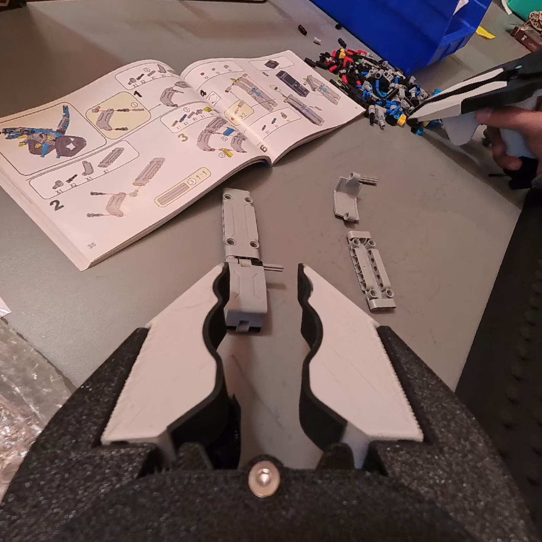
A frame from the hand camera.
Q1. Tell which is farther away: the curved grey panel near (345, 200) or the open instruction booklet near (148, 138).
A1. The curved grey panel

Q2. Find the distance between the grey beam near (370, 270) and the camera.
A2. 24.1 cm

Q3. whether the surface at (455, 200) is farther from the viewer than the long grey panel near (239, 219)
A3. Yes

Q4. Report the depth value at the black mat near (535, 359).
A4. 22.5 cm

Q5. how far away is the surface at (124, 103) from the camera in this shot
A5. 23.0 cm

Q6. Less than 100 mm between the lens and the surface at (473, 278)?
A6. No

